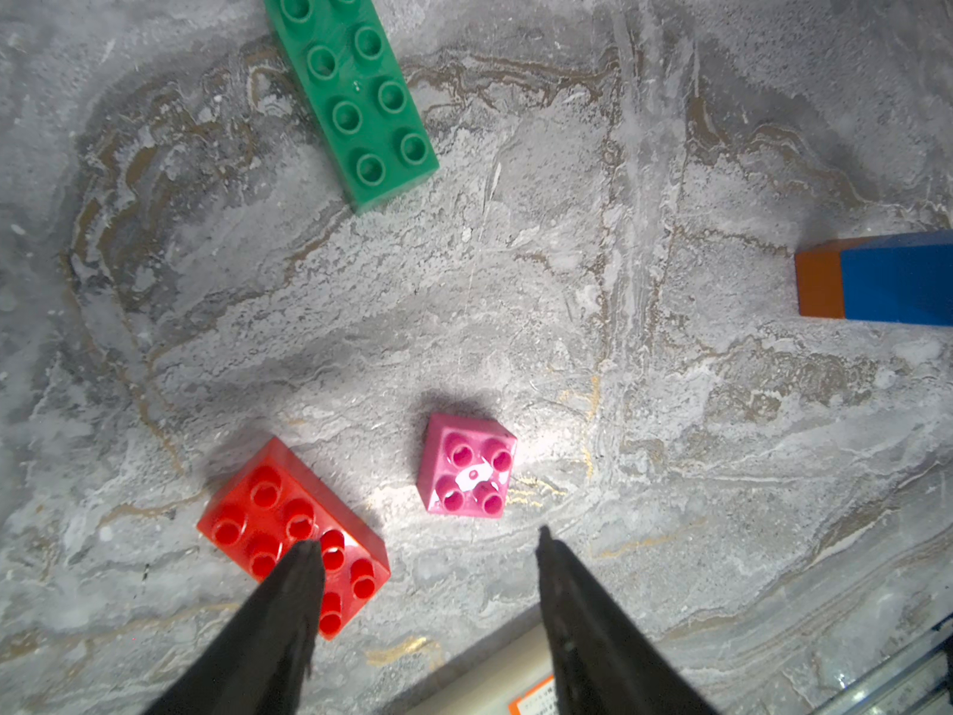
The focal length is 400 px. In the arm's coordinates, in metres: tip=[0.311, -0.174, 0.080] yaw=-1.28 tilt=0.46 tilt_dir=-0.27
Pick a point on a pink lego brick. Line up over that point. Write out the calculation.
Pink lego brick: at (469, 448)
Where the gripper would land: (388, 454)
Error right in the picture ≈ 0.026 m
Error up in the picture ≈ 0.008 m
Picture right, in the arm's axes = (cos(yaw), sin(yaw)) = (cos(-1.28), sin(-1.28)) = (0.287, -0.958)
Picture up, in the arm's axes = (-sin(yaw), cos(yaw)) = (0.958, 0.287)
Move = error right · picture right + error up · picture up = 0.026 · (0.287, -0.958) + 0.008 · (0.958, 0.287) = (0.015, -0.023) m
Target = tip + move = (0.311, -0.174) + (0.015, -0.023) = (0.326, -0.197) m
Length of the move = √(0.015² + (-0.023)²) = 0.027 m
Lined up already (within 0.02 m)? 0.027 ≥ 0.02, so no
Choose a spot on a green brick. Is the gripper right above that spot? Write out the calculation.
Green brick: at (330, 33)
Where the gripper would land: (388, 454)
Error right in the picture ≈ -0.020 m
Error up in the picture ≈ 0.139 m
Picture right, in the arm's axes = (cos(yaw), sin(yaw)) = (cos(-1.28), sin(-1.28)) = (0.287, -0.958)
Picture up, in the arm's axes = (-sin(yaw), cos(yaw)) = (0.958, 0.287)
Move = error right · picture right + error up · picture up = -0.020 · (0.287, -0.958) + 0.139 · (0.958, 0.287) = (0.127, 0.059) m
Target = tip + move = (0.311, -0.174) + (0.127, 0.059) = (0.438, -0.115) m
Length of the move = √(0.127² + 0.059²) = 0.140 m
Lined up (within 0.02 m)? 0.140 ≥ 0.02, so no
